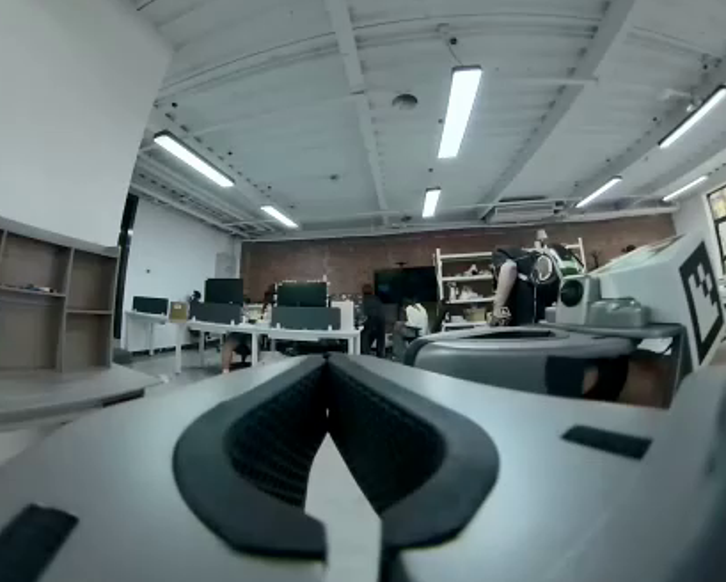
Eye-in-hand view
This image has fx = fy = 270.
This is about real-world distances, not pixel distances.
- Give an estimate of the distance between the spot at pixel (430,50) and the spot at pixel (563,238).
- 5.2 meters
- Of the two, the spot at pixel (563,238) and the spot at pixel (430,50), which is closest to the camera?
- the spot at pixel (430,50)
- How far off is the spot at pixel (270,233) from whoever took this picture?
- 5.1 meters
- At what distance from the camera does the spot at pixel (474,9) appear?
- 1.1 meters
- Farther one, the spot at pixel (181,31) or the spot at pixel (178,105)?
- the spot at pixel (178,105)
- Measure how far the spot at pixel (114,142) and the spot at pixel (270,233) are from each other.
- 4.2 meters
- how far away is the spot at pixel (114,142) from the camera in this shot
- 1.0 meters
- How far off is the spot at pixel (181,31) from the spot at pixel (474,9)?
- 2.1 meters
